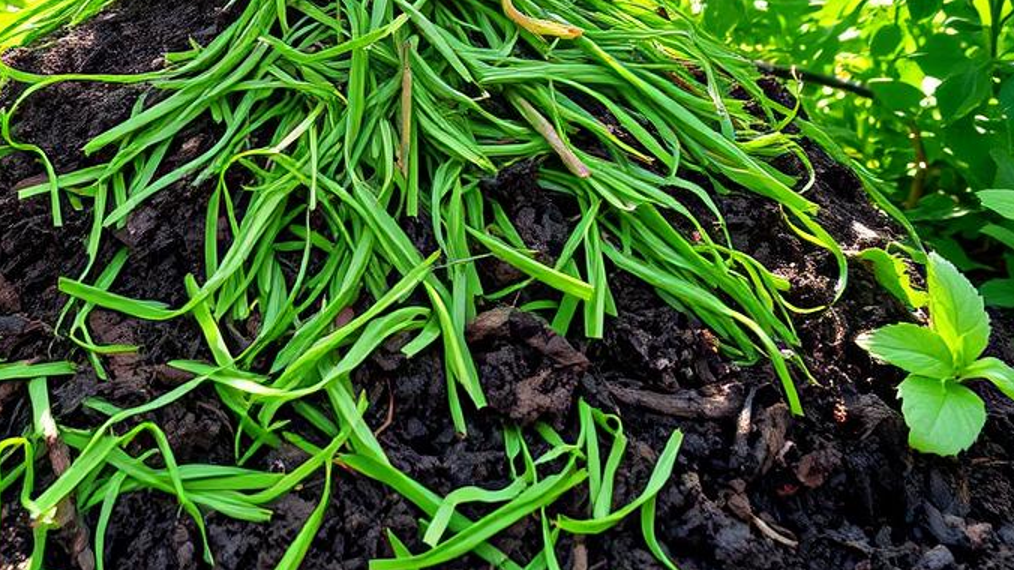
**Question:** What's the camera's distance to the wood chip @ column 684, row 401 (cm)? Digits only.
**Answer:** 65.3

**Question:** Longest side of the wood chip @ column 684, row 401 — how long (cm)? Digits only.
**Answer:** 6.0

